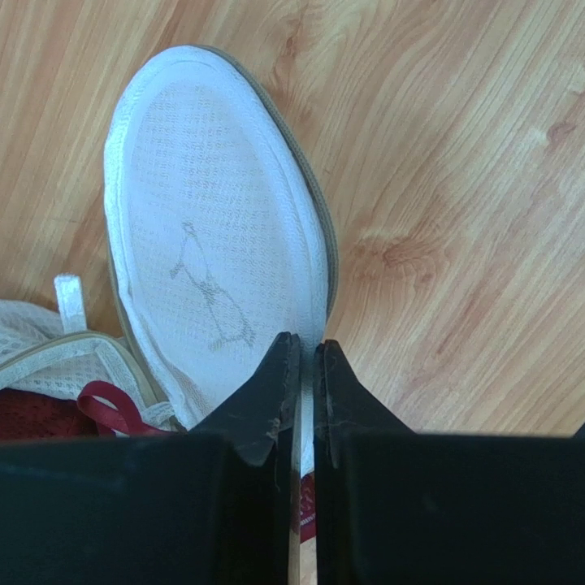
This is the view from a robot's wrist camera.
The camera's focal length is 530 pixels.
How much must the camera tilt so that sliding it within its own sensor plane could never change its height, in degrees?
19
